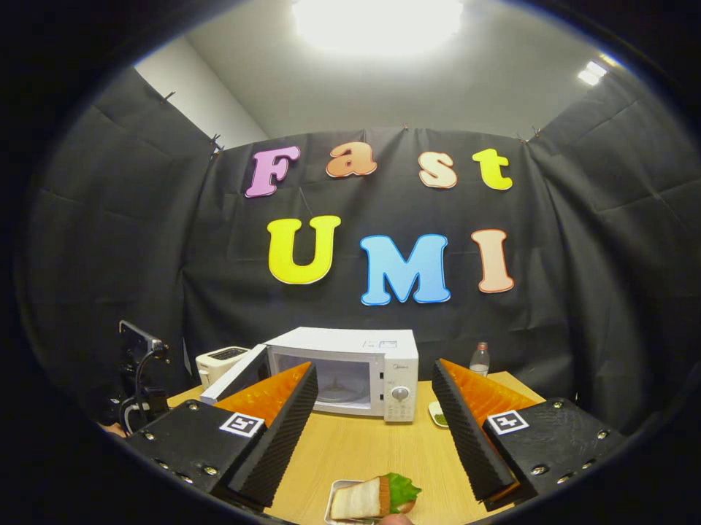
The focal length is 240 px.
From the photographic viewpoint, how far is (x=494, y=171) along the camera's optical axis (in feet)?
3.020

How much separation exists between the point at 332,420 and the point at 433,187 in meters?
1.073

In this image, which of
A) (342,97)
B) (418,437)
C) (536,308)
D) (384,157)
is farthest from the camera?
(342,97)

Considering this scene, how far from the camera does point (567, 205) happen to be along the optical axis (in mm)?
684

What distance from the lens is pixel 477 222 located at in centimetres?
88.9

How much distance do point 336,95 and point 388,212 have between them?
1.848 meters

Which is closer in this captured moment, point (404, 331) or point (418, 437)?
point (418, 437)

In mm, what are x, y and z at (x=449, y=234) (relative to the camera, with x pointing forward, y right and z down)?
(899, 408, -135)

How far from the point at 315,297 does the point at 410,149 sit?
0.913 meters

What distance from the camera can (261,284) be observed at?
37.33 inches

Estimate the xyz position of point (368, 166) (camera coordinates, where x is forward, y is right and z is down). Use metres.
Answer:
(1.005, 0.075, -0.509)

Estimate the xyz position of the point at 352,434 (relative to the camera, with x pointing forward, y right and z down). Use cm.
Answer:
(43.2, -0.9, 48.2)

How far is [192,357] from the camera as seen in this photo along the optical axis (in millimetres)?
929

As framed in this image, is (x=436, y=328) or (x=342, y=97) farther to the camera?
(x=342, y=97)

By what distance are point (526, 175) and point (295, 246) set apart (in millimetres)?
1223

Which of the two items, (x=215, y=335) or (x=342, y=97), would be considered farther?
(x=342, y=97)

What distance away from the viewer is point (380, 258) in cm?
91.7

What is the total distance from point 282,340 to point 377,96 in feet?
7.870

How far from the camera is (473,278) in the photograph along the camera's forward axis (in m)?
0.846

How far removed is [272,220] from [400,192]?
0.588 m

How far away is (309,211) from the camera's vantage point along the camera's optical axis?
3.257 feet

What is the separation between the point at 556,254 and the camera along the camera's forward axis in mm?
747

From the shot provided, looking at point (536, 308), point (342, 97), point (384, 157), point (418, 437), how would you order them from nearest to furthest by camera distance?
point (418, 437) → point (536, 308) → point (384, 157) → point (342, 97)
